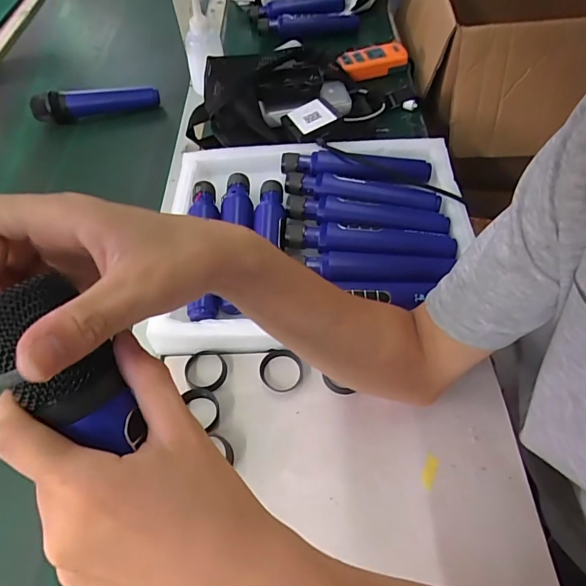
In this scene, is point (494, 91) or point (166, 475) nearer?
point (166, 475)

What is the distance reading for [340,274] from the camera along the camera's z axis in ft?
1.48

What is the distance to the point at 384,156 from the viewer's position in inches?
21.70

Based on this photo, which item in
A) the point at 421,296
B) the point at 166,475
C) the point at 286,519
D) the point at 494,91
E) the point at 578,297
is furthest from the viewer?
the point at 494,91

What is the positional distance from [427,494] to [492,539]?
5.9cm

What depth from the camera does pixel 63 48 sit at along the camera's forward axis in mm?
984

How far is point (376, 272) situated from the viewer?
45.4 cm

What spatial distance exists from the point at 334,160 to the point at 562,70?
41.0 cm

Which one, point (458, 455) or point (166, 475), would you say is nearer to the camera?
point (166, 475)

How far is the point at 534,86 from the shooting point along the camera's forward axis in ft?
2.16

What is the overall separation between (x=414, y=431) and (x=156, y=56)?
983 mm

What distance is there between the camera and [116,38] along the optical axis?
38.15 inches

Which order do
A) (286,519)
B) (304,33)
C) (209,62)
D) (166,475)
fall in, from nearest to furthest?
(166,475)
(286,519)
(209,62)
(304,33)

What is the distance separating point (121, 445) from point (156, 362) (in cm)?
4.0

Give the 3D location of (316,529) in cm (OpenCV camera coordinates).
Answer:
(2.0, 20.2, 36.0)

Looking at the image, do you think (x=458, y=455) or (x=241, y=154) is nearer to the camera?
(x=458, y=455)

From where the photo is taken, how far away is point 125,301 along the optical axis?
0.588 feet

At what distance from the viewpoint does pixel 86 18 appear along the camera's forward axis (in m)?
0.95

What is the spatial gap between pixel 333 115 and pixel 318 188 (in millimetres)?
133

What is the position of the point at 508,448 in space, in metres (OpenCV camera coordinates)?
(0.201, 0.145, 0.393)

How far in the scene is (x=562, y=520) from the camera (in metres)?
0.46

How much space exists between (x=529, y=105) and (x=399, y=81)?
210 mm

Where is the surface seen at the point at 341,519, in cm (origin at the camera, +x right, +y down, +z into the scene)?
(4.2, 19.6, 36.5)
